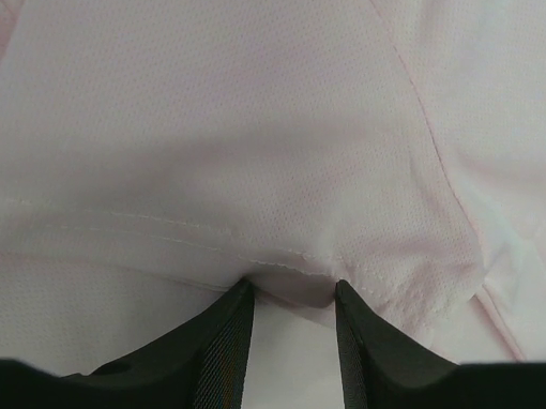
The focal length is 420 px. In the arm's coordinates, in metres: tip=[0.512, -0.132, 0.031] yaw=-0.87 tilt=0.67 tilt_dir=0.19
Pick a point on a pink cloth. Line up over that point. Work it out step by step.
Pink cloth: pixel (179, 134)
Spot straight below the gripper: (283, 279)
Error right in the picture ≈ -0.033 m
Error up in the picture ≈ 0.054 m
Picture right, in the arm's axes = (cos(yaw), sin(yaw)) = (cos(-0.87), sin(-0.87)) = (0.645, -0.764)
Picture up, in the arm's axes = (-sin(yaw), cos(yaw)) = (0.764, 0.645)
Move = error right · picture right + error up · picture up = -0.033 · (0.645, -0.764) + 0.054 · (0.764, 0.645) = (0.020, 0.060) m
New position = tip + move = (0.512, -0.132) + (0.020, 0.060) = (0.532, -0.072) m
Distance to move = √(0.020² + 0.060²) = 0.063 m
Lined up already (within 0.02 m)? 0.063 ≥ 0.02, so no
